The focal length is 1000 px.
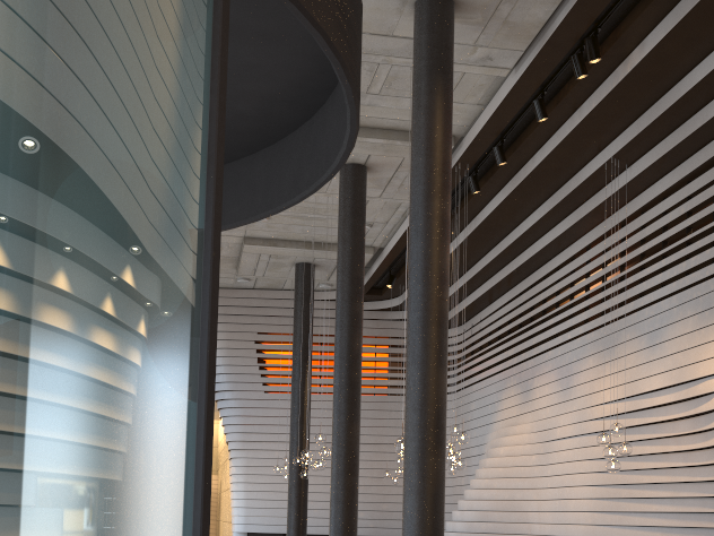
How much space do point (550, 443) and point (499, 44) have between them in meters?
6.76

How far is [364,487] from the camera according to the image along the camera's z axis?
20.9m

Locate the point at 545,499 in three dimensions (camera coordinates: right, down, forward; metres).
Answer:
(2.89, 3.51, 14.91)

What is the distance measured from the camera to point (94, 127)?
1.90m

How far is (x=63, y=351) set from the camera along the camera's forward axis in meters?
1.77

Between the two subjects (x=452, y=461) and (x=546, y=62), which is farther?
(x=452, y=461)

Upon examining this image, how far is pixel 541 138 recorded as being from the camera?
1264cm

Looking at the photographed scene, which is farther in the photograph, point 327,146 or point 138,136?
point 327,146

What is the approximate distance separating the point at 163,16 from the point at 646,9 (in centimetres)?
834

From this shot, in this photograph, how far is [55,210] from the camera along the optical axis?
1813 millimetres

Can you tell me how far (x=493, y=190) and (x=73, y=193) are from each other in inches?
510

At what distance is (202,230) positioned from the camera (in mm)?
2057

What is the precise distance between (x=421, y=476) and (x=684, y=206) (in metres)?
5.21

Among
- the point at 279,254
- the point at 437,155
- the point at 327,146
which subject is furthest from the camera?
the point at 279,254

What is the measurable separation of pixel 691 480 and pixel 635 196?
366 centimetres

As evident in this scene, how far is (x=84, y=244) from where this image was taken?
6.03 feet

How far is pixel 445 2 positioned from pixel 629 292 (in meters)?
4.94

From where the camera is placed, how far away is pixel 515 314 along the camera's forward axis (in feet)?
57.5

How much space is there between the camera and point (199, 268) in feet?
6.67

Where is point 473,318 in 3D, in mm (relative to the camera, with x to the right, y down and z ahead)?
(2366, 1018, 20290)

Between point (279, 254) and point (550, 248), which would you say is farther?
point (279, 254)

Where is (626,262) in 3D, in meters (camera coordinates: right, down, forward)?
(3.53, -0.06, 13.25)

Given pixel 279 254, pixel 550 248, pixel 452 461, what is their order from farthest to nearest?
pixel 279 254 → pixel 550 248 → pixel 452 461
